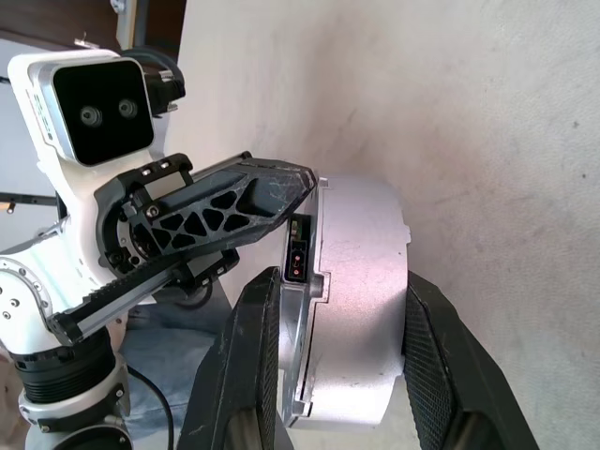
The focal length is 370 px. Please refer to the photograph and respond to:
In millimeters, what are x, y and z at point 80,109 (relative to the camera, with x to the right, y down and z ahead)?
(-83, -45, 142)

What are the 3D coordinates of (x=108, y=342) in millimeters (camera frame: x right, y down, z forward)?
(-126, 80, 250)

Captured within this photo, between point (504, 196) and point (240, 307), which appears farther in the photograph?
point (504, 196)

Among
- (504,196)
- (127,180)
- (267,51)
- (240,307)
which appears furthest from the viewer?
(267,51)

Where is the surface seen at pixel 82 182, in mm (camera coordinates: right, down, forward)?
(-88, -18, 153)

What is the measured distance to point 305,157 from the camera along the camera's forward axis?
214 millimetres

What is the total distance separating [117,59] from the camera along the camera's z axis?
0.148 m

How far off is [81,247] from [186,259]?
0.150 feet

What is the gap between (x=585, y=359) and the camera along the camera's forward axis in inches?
3.60

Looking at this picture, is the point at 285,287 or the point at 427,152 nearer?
the point at 285,287

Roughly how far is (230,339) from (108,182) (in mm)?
107

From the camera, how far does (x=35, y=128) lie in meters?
0.147

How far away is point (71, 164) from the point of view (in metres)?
0.151

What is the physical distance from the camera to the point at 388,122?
0.159 metres

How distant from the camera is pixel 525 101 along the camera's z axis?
0.109 meters

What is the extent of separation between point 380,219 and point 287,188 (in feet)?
0.105

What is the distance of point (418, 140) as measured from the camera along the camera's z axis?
0.144 m

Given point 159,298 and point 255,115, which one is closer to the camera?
point 159,298

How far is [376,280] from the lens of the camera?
8.7 centimetres

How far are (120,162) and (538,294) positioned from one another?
0.537 feet

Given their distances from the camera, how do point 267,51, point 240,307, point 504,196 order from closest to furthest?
point 240,307 → point 504,196 → point 267,51

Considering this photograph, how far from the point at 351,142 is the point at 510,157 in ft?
0.264

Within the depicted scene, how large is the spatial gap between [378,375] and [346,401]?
0.010 meters
